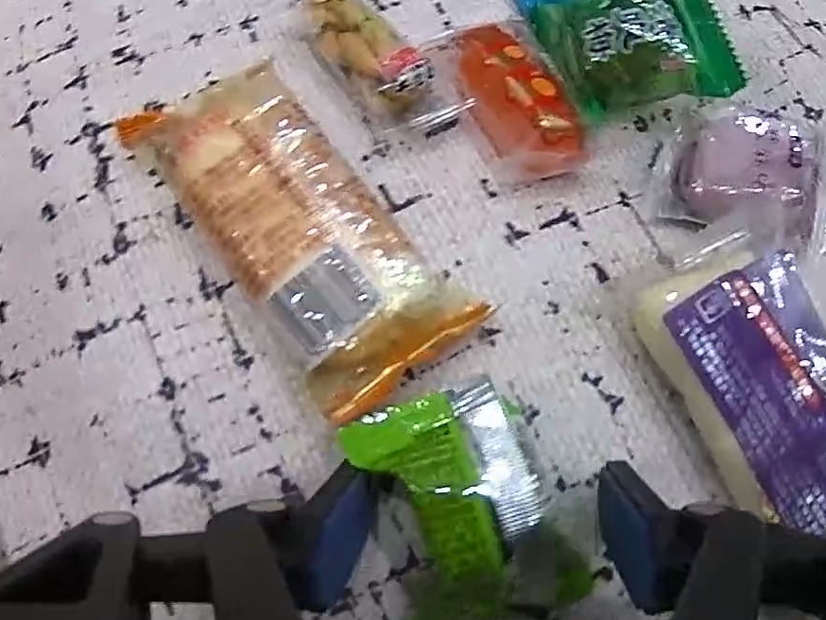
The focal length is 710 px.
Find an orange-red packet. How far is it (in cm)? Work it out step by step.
Pixel: (518, 104)
Opposite edges: (479, 127), (555, 77)
Size in pixels = √((555 − 479)² + (127 − 77)²) = 91 px
Real size ≈ 2.6 cm
Depth = focal length × real size / size in pixels = 710 × 2.6 / 91 = 20.3 cm
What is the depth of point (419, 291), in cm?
16.7
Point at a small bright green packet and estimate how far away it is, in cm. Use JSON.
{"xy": [468, 501], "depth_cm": 14.1}
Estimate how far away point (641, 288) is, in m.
0.20
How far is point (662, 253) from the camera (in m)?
0.20
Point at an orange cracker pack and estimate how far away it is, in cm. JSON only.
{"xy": [298, 227], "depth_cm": 16.4}
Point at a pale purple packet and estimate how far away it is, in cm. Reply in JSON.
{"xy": [745, 161], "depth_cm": 19.7}
